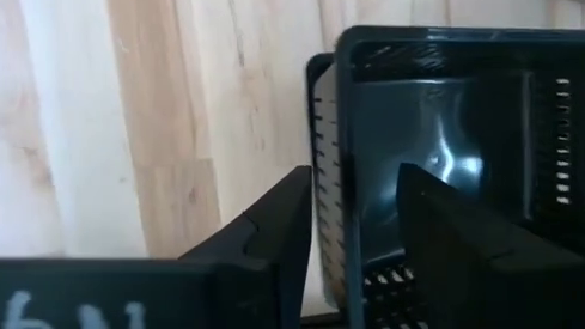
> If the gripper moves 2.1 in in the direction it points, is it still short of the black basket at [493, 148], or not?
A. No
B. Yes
B.
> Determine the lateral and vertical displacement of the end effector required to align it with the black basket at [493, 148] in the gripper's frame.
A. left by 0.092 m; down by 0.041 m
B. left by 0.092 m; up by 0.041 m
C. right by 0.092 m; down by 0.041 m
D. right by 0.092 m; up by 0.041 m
C.
